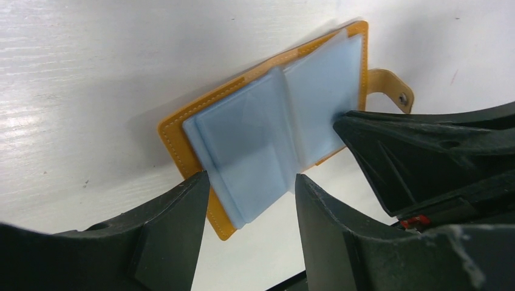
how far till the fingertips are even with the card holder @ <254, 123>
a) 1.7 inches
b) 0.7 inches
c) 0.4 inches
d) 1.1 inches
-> a
